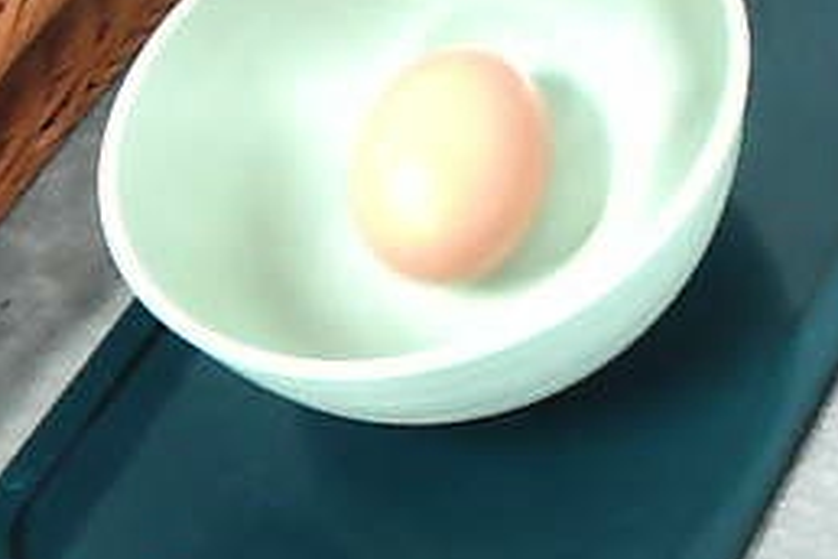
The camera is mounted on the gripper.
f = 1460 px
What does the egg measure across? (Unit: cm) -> 4.3 cm.
